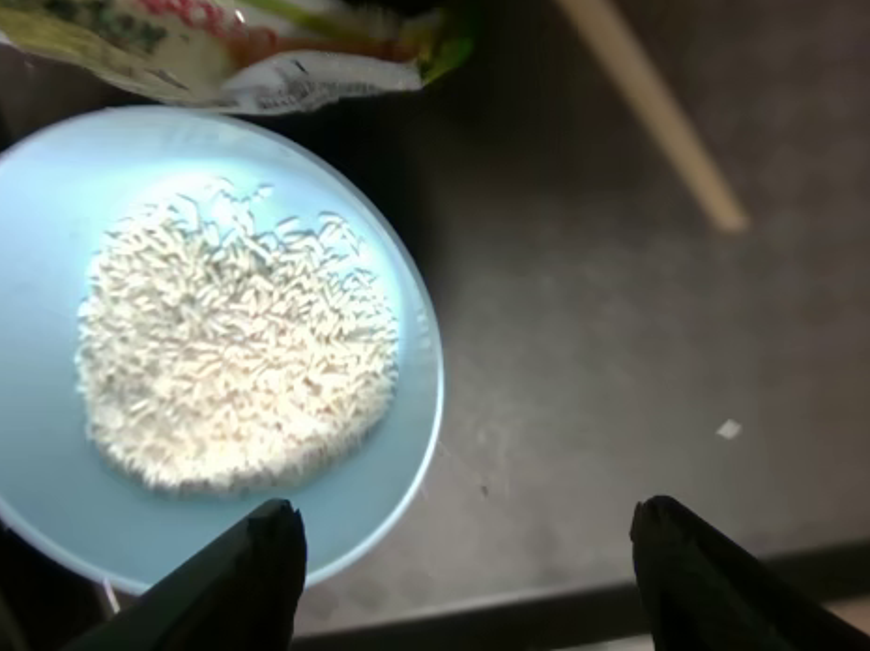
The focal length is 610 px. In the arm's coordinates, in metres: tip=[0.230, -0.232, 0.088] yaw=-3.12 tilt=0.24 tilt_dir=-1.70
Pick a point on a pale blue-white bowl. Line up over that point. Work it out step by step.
Pale blue-white bowl: pixel (32, 214)
Where the gripper would land: (449, 393)
Offset right in the picture ≈ -0.102 m
Offset up in the picture ≈ 0.045 m
Picture right, in the arm's axes = (cos(yaw), sin(yaw)) = (cos(-3.12), sin(-3.12)) = (-1.000, -0.022)
Picture up, in the arm's axes = (-sin(yaw), cos(yaw)) = (0.022, -1.000)
Move = offset right × picture right + offset up × picture up = -0.102 × (-1.000, -0.022) + 0.045 × (0.022, -1.000) = (0.103, -0.043) m
Target = tip + move = (0.230, -0.232) + (0.103, -0.043) = (0.333, -0.275) m
Length of the move = √(0.103² + (-0.043)²) = 0.112 m
Lined up before moving (within 0.02 m)? 0.112 ≥ 0.02, so no
